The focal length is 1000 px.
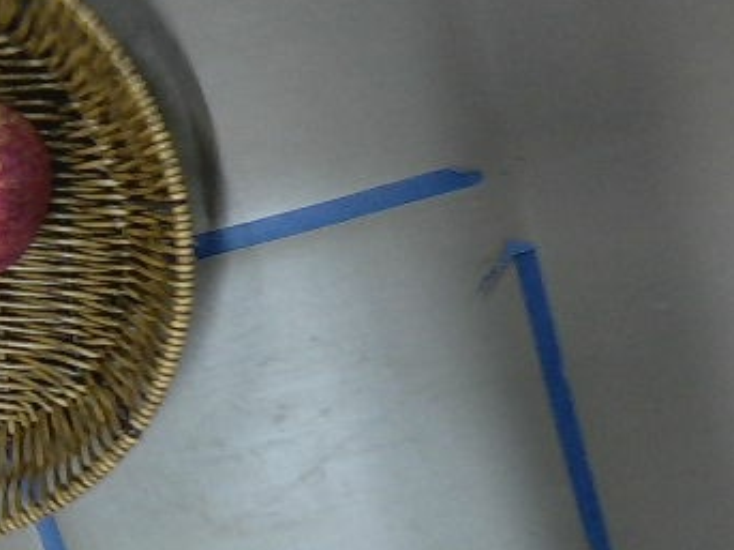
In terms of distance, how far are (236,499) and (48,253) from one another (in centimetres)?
13.3

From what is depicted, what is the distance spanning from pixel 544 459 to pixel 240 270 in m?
0.154

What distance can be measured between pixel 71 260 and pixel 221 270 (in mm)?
61

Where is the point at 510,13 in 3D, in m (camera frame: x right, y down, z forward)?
(0.056, -0.101, 0.395)

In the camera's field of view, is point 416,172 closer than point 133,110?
No

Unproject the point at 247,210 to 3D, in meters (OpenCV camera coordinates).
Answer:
(-0.049, -0.026, 0.415)

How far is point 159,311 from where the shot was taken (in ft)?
1.300

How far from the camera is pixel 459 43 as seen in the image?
398 millimetres

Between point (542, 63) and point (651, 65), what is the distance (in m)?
0.043

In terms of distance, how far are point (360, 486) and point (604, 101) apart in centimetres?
19.2

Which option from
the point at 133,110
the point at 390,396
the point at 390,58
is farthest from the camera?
the point at 390,396

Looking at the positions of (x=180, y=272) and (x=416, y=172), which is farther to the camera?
(x=416, y=172)

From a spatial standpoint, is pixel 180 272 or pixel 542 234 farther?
pixel 542 234

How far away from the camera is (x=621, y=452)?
0.427 meters

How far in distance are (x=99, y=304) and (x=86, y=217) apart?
0.036 m

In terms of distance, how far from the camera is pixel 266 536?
1.452 ft

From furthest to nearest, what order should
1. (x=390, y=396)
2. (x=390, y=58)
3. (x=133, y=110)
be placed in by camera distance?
(x=390, y=396), (x=390, y=58), (x=133, y=110)

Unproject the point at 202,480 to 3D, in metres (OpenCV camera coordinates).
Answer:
(-0.073, 0.091, 0.439)

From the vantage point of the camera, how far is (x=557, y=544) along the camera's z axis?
0.437 metres

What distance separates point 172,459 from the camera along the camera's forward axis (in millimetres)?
438

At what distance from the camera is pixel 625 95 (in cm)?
39.9

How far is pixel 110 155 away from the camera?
1.319 feet

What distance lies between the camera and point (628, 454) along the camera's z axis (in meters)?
0.427
